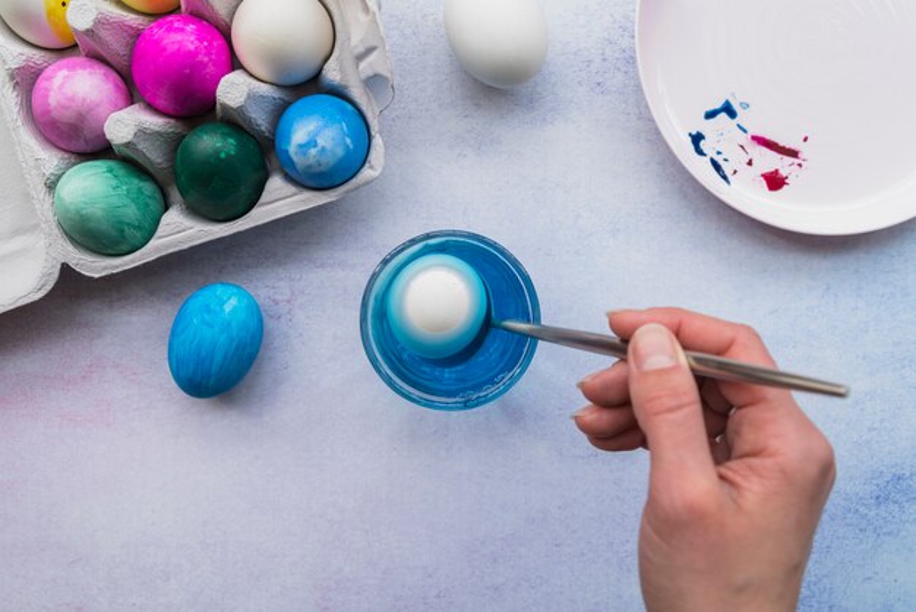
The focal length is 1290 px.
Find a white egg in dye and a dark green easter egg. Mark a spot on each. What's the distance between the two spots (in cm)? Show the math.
White egg in dye: pixel (436, 306), depth ~ 56.8 cm
Dark green easter egg: pixel (109, 207), depth ~ 60.2 cm
Offset in the image plane ~ 16.0 cm
Depth offset = 60.2 - 56.8 = 3.4 cm
Total distance = sqrt(offset in the image plane**2 + depth offset**2) = sqrt(16.0**2 + 3.4**2) = 16.4 cm
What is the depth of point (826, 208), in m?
0.638
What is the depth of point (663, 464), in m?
0.496
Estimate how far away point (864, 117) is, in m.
0.634
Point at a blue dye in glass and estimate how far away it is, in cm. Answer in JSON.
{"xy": [480, 355], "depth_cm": 62.0}
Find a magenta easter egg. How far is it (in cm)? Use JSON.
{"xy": [180, 65], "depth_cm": 59.2}
